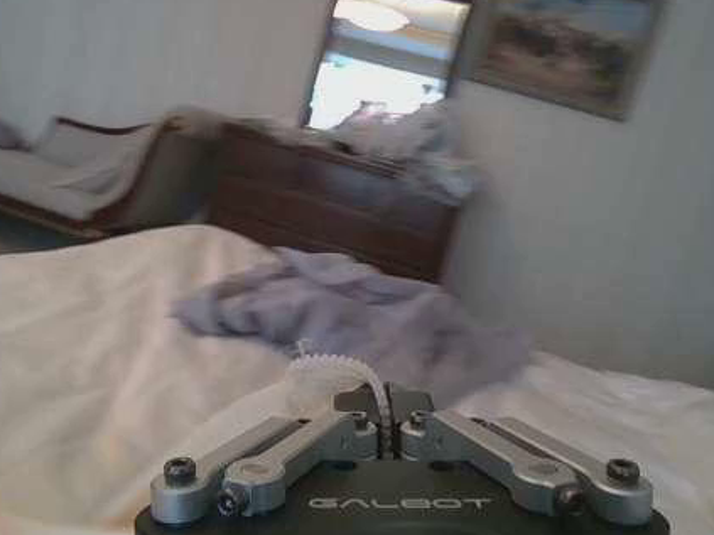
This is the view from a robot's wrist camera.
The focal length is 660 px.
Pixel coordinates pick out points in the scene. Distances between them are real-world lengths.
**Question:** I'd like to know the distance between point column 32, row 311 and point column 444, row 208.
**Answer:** 2.26 m

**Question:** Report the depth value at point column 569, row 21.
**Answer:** 3.15 m

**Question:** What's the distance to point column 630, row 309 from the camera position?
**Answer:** 3.24 m

